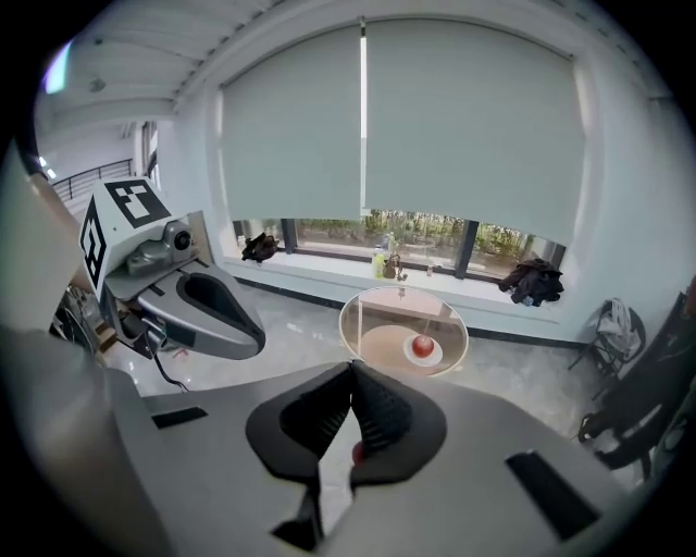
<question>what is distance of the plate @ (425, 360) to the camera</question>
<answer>54.6 centimeters</answer>
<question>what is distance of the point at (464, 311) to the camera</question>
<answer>114.1 centimeters</answer>
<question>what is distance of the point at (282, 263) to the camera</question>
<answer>157.0 centimeters</answer>
